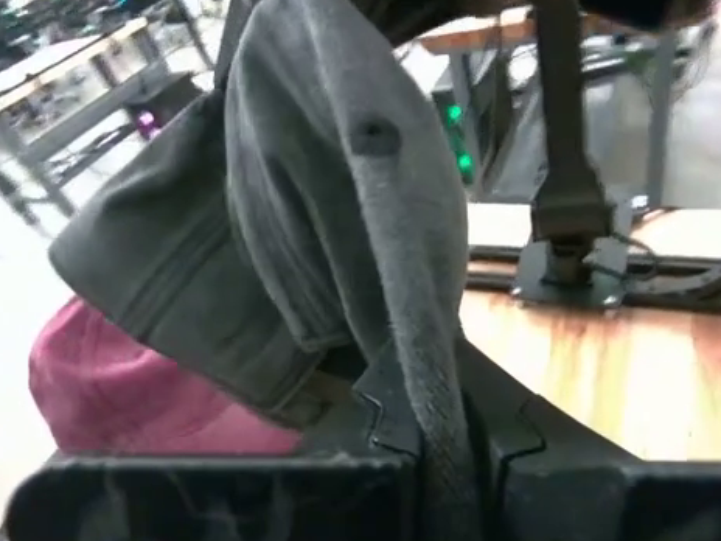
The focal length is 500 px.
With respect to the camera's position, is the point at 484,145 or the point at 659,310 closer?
the point at 659,310

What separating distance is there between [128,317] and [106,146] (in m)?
3.71

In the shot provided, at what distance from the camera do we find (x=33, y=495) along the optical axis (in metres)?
0.04

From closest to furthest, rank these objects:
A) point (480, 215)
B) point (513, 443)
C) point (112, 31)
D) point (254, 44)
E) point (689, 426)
point (513, 443) < point (254, 44) < point (689, 426) < point (480, 215) < point (112, 31)

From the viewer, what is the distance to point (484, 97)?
177.3 cm

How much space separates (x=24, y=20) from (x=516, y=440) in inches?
173.37

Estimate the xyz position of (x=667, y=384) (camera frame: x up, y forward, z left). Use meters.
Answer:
(-0.116, 0.497, -0.313)

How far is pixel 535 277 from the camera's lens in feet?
2.07

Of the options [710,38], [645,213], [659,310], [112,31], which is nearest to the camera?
[659,310]

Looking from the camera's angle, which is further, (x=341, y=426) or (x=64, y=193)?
(x=64, y=193)

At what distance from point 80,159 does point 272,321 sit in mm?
3675

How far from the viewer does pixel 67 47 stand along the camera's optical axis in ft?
10.32

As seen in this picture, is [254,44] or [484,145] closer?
[254,44]

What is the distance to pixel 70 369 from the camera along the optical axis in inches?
12.43

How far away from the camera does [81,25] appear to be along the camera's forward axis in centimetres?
342.4

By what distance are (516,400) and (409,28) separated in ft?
0.41

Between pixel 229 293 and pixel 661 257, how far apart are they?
1.914 ft

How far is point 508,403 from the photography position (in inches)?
2.77

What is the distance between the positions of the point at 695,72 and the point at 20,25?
4150mm

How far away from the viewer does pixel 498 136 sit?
6.521 feet

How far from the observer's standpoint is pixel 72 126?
3163 millimetres

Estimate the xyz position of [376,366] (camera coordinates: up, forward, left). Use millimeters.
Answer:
(-16, 85, -3)

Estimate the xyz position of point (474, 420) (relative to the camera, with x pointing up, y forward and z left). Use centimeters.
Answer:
(-2.1, 6.9, -1.6)
